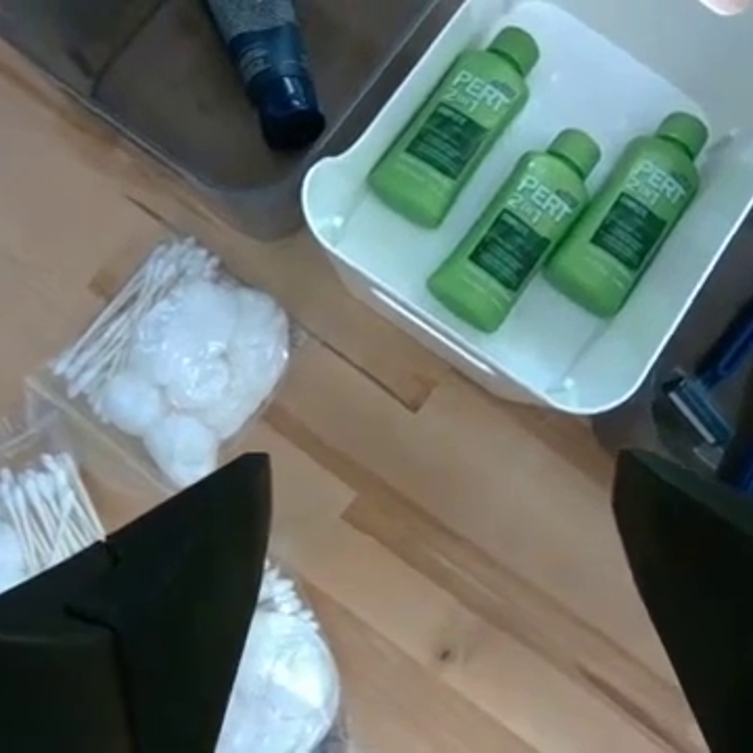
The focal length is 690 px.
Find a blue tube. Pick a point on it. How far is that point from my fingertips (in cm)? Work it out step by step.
Where the fingertips would meet: pixel (460, 489), depth ≈ 10.9 cm
Blue tube: pixel (287, 111), depth ≈ 29.2 cm
Forward = object depth - fingertip depth = 29.2 - 10.9 = 18.3 cm
Right of the fingertips ≈ -5.6 cm
Down from the fingertips ≈ -13.0 cm
Total distance = sqrt(forward^2 + right^2 + down^2) = sqrt(18.3^2 + (-5.6)^2 + (-13.0)^2) = 23.1 cm
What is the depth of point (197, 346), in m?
0.285
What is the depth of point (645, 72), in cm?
33.7
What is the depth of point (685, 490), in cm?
9.5
